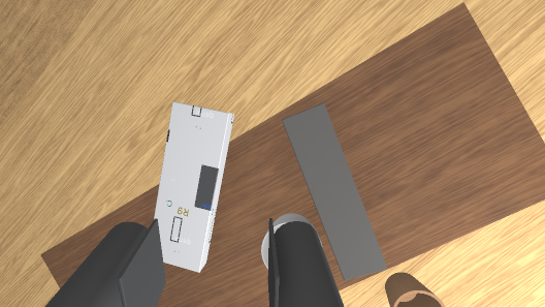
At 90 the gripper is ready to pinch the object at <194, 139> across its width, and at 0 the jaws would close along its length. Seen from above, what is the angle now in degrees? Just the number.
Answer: 78
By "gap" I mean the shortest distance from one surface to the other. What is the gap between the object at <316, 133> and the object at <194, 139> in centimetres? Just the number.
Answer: 6.4
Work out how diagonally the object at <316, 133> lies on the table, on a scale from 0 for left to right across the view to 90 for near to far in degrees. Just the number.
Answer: 69
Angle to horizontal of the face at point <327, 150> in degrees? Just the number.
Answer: 0
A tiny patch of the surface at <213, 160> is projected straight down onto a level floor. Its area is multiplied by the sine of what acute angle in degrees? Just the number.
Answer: 90
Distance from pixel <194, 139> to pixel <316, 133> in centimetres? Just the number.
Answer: 14.6
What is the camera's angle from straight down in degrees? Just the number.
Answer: 8
